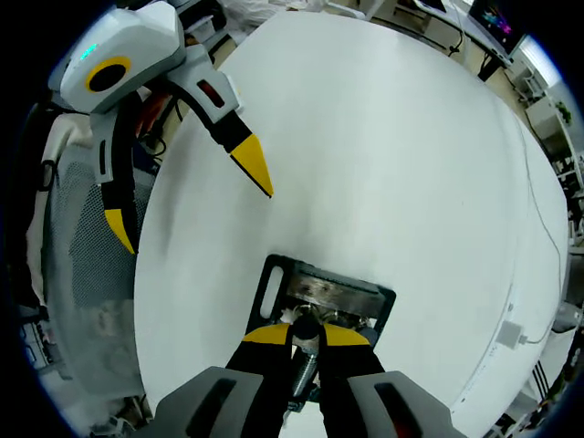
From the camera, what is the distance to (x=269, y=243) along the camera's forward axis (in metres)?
0.186

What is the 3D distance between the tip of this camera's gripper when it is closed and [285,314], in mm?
24

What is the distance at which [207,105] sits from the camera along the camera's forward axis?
0.306 ft

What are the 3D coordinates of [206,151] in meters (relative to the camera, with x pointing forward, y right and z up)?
(0.194, -0.110, 0.094)

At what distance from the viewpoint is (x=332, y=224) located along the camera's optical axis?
18.4 cm

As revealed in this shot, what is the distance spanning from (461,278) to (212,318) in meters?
0.302

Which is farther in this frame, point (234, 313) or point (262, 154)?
point (234, 313)

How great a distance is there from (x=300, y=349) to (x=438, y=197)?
21.7cm

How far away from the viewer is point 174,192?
0.194 meters

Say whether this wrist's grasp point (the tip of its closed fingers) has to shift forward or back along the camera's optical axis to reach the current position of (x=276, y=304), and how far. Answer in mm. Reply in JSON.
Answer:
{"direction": "forward", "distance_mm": 53}

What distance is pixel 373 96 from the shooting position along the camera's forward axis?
7.43 inches

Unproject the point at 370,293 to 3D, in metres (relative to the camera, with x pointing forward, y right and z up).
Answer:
(0.141, 0.056, -0.049)

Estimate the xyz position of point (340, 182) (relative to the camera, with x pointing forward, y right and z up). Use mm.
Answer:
(186, 40, 49)

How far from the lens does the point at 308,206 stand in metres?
0.186

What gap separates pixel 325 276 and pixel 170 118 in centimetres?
144.9

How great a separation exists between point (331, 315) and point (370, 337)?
3.4 centimetres

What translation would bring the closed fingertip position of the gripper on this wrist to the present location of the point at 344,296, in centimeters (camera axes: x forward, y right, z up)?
(1.4, 2.9, 1.3)

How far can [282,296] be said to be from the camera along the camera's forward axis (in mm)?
175

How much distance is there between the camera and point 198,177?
193 mm

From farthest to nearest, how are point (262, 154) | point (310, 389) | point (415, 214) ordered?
1. point (415, 214)
2. point (310, 389)
3. point (262, 154)

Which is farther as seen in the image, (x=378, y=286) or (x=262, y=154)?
(x=378, y=286)

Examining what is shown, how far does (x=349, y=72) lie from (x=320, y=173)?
0.167 m

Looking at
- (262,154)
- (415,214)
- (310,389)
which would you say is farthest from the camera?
(415,214)

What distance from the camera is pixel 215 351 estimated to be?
0.601 feet

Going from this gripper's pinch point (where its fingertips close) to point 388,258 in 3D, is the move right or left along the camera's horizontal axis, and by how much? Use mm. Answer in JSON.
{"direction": "right", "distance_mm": 84}

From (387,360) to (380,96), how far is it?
1.073ft

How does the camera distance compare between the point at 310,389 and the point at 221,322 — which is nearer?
the point at 310,389
